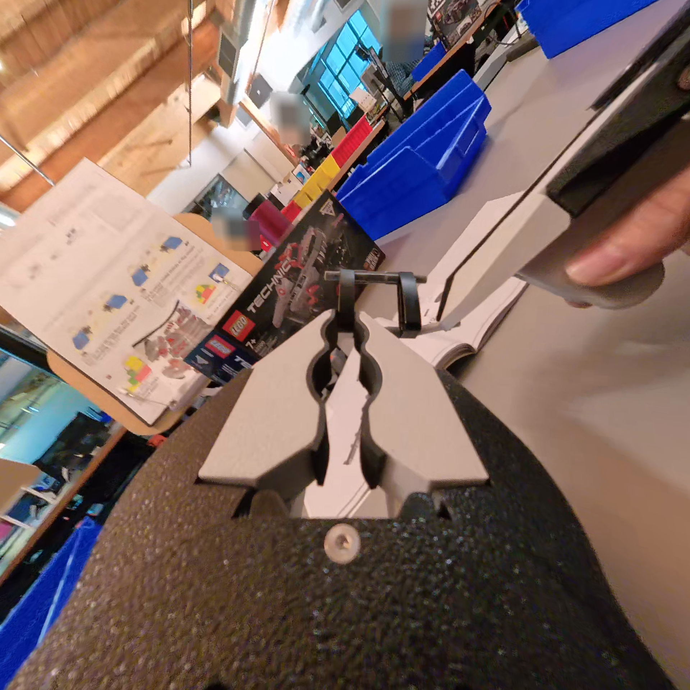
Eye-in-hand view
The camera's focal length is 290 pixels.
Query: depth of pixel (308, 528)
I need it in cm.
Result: 5.2
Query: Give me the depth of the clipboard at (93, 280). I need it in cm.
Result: 48.0
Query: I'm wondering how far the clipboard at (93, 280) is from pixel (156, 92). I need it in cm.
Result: 596.9
